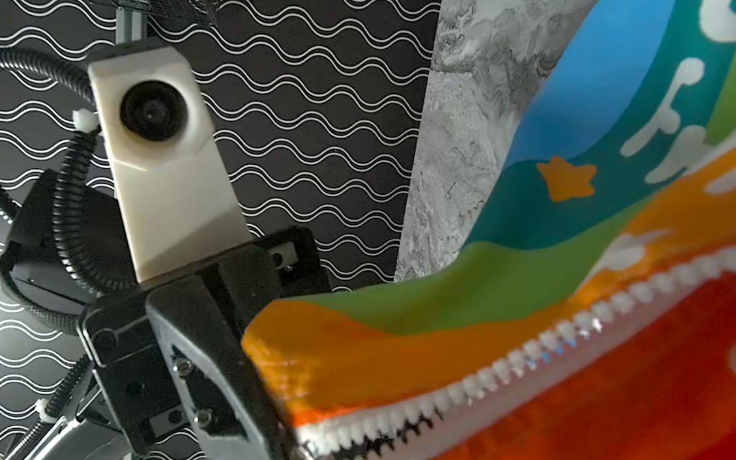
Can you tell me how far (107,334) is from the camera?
0.152m

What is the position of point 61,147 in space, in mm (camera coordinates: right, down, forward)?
(-406, -101, 556)

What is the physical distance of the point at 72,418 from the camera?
297mm

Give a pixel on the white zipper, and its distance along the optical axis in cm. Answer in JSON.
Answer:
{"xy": [615, 307], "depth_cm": 8.9}

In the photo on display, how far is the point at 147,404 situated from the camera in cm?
16.5

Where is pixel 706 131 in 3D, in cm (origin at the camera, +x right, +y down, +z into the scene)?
(10.2, -2.7, 14.4)

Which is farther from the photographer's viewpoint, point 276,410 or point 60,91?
point 60,91

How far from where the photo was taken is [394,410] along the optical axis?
0.305 feet

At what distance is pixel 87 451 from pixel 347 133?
491mm

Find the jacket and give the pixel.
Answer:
(683,454)

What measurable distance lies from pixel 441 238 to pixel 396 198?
0.195 metres

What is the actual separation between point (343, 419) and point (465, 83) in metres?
0.457

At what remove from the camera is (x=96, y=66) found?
0.139 meters

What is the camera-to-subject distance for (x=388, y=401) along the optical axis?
0.311ft

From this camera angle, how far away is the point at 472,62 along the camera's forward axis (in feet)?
1.596

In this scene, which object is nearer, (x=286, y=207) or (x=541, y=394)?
(x=541, y=394)

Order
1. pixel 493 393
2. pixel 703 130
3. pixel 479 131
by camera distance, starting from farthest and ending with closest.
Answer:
pixel 479 131
pixel 703 130
pixel 493 393

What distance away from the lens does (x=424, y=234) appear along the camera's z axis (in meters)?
0.563

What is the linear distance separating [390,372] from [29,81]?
649mm
